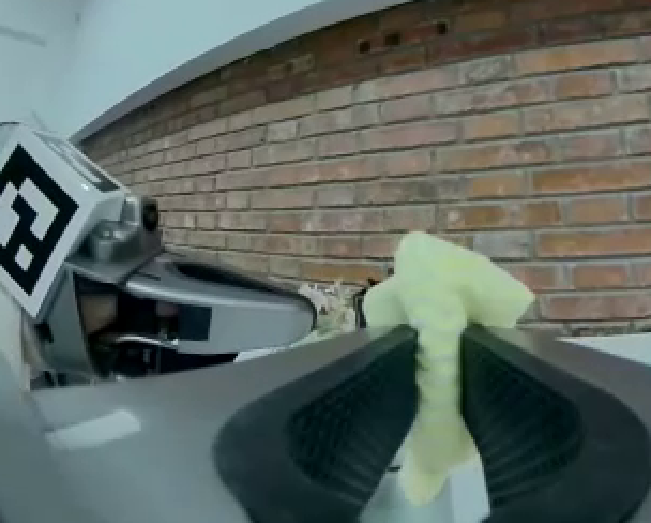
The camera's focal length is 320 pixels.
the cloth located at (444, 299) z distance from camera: 10.3 centimetres
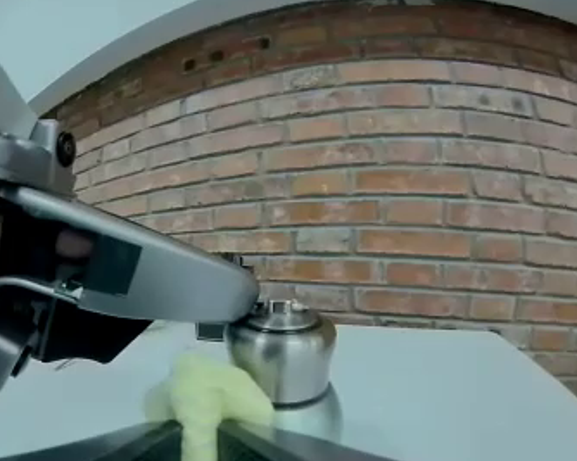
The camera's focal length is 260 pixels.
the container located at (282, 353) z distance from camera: 9.9 centimetres
